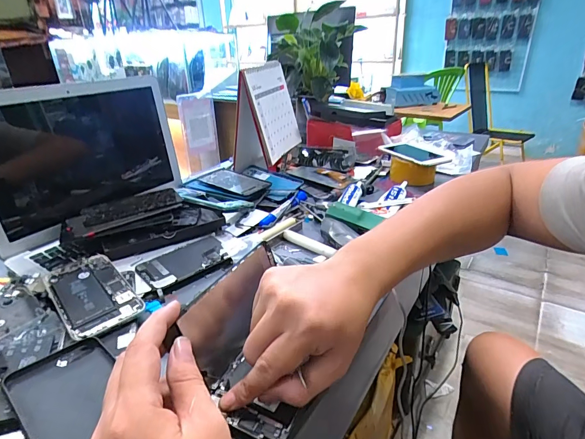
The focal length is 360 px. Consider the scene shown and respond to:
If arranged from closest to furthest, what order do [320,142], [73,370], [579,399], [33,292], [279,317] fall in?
[279,317], [73,370], [33,292], [579,399], [320,142]

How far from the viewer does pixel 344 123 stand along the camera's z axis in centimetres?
86.4

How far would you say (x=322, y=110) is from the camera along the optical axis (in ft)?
3.010

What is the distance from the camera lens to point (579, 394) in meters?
0.518

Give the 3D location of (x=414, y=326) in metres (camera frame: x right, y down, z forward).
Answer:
(0.314, 0.274, 0.915)

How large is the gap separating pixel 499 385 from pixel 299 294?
0.486 m

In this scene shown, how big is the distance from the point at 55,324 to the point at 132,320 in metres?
0.081

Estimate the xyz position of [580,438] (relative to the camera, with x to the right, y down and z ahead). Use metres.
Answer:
(0.376, 0.286, 0.464)

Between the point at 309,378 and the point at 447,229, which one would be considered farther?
the point at 447,229

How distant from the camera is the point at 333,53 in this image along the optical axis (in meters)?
0.924

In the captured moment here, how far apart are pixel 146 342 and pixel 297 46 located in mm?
971

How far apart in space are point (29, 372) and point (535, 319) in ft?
5.202

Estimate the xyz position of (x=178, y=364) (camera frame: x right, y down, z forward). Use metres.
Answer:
(-0.079, 0.101, 0.251)

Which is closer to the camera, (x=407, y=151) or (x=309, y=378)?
(x=309, y=378)

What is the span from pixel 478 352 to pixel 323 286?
1.600 feet

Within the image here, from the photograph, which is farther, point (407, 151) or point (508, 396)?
point (407, 151)

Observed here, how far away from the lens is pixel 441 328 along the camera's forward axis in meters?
0.918

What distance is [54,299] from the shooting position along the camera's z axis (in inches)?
16.65

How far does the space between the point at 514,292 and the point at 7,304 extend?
1.658 meters

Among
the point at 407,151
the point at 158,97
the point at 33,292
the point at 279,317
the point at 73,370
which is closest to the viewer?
the point at 279,317

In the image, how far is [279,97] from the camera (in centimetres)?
86.2

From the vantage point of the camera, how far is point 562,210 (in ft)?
1.089

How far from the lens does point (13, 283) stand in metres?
0.457
